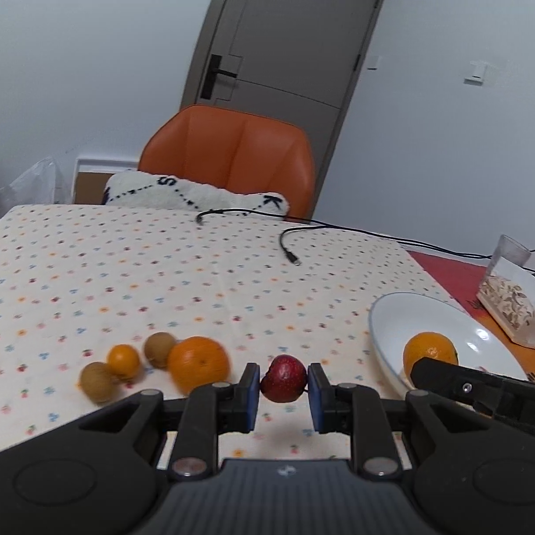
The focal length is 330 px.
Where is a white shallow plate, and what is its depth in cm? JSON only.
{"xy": [390, 308], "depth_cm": 33.6}
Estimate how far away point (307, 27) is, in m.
1.257
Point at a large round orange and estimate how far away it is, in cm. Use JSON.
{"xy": [199, 363], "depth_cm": 20.5}
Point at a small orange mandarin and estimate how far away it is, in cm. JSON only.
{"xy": [124, 360], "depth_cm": 19.9}
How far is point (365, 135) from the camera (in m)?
1.468
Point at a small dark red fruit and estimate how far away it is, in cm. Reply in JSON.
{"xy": [283, 378], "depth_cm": 14.5}
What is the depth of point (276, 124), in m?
0.831
